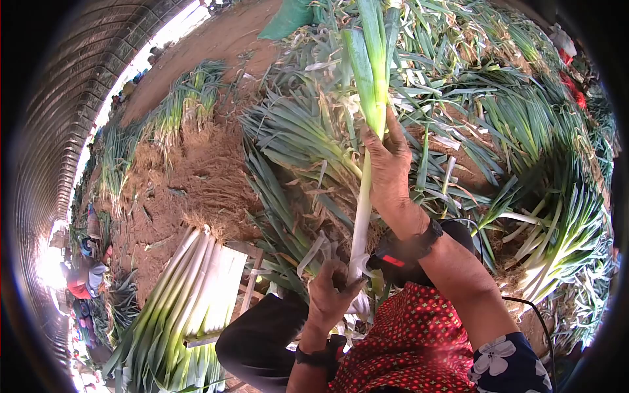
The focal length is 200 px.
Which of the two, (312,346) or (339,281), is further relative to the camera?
(339,281)

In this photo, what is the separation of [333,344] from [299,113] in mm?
866

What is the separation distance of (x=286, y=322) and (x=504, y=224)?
0.963 m

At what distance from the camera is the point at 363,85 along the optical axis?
0.857 ft

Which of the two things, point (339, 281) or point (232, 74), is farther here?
point (232, 74)

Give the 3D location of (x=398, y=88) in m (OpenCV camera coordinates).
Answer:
(0.411, -0.606, 0.879)

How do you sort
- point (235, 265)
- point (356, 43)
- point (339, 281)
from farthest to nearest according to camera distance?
1. point (235, 265)
2. point (339, 281)
3. point (356, 43)

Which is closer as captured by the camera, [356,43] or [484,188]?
[356,43]

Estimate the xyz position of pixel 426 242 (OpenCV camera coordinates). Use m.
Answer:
(0.146, 0.054, 0.247)

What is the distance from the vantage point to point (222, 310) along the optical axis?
0.587 m

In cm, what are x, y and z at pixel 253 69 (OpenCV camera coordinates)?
(-62.1, -123.8, 148.8)

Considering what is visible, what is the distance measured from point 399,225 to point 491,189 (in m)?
0.827

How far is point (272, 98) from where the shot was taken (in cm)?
96.0

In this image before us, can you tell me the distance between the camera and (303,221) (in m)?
0.852

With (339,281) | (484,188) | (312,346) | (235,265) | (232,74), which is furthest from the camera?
(232,74)

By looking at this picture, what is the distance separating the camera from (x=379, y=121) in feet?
0.917

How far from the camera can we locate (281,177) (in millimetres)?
965

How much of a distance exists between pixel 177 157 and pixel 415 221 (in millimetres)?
1814

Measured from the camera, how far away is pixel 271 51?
1.537 meters

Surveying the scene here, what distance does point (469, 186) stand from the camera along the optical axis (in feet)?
2.346

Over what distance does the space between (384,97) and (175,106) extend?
182.2 cm

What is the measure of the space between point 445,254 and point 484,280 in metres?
0.084

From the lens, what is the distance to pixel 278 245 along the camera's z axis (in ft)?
2.808
